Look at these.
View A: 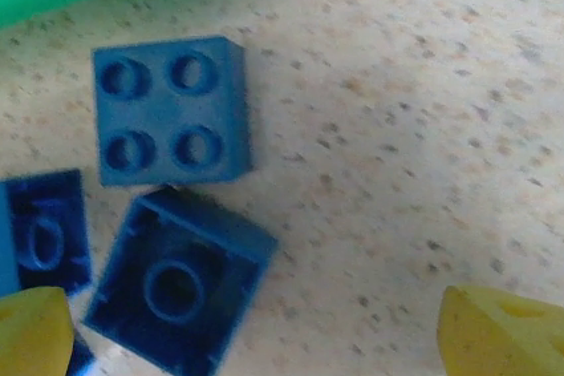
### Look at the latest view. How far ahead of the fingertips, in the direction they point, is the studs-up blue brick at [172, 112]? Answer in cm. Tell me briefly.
Looks like 3.4 cm.

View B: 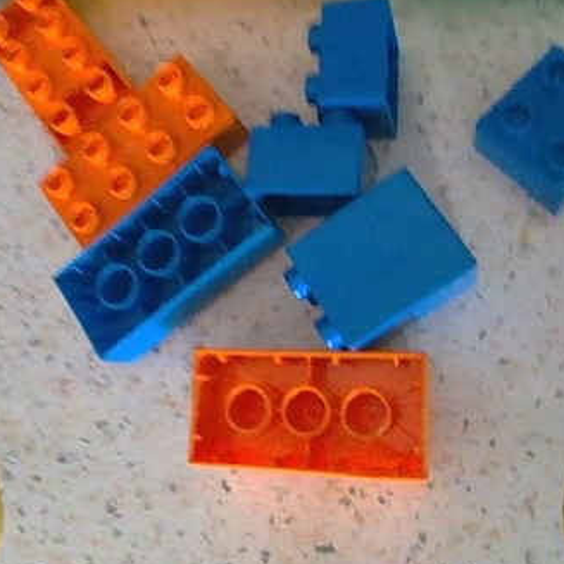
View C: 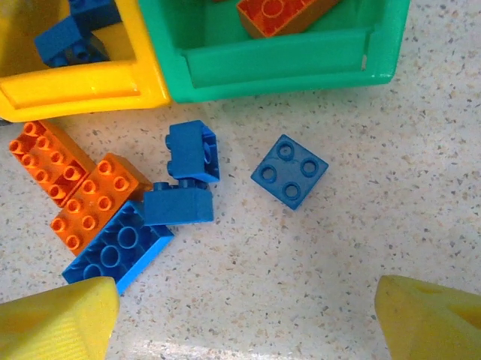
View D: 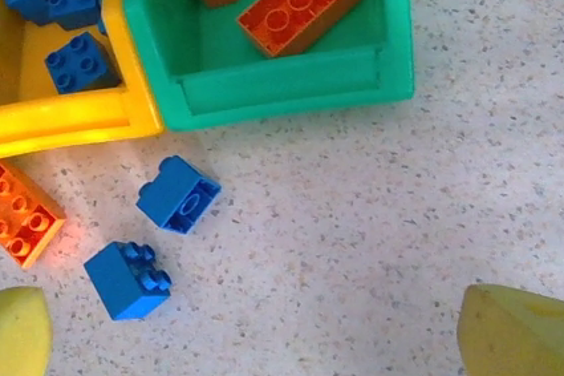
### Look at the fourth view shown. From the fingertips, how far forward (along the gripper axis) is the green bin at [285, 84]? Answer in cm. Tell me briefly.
15.2 cm more.

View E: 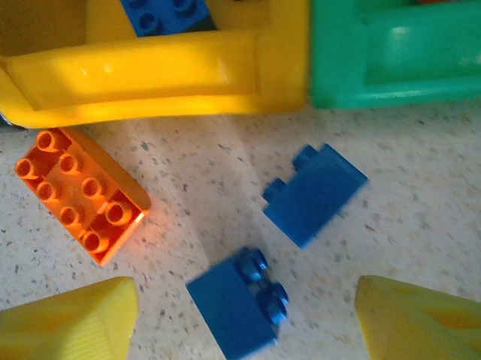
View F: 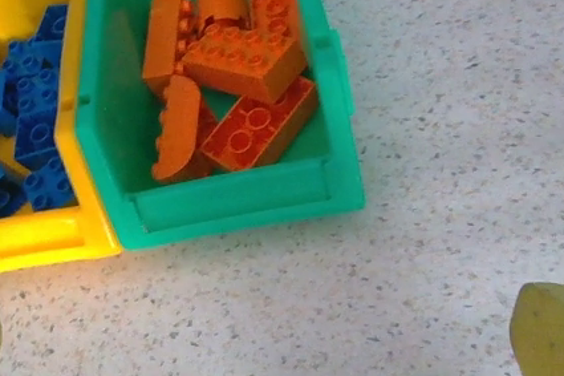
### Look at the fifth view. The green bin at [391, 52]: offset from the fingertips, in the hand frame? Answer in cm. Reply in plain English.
About 4.0 cm to the right, 6.9 cm up and 2.2 cm forward.

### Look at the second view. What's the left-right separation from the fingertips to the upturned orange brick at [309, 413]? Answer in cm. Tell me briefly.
Maybe 0.9 cm to the right.

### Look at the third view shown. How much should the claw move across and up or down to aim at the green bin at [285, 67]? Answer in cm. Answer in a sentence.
Translate 2.1 cm to the right and 5.9 cm up.

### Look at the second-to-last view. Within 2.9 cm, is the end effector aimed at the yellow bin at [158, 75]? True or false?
false

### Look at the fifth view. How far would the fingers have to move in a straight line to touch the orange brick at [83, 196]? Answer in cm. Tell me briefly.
Close to 8.3 cm.

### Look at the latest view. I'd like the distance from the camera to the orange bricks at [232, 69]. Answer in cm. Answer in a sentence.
I'd estimate 27.1 cm.

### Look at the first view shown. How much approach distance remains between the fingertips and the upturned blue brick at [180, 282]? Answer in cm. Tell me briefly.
2.2 cm along the approach axis.

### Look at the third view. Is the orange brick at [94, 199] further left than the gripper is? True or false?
true

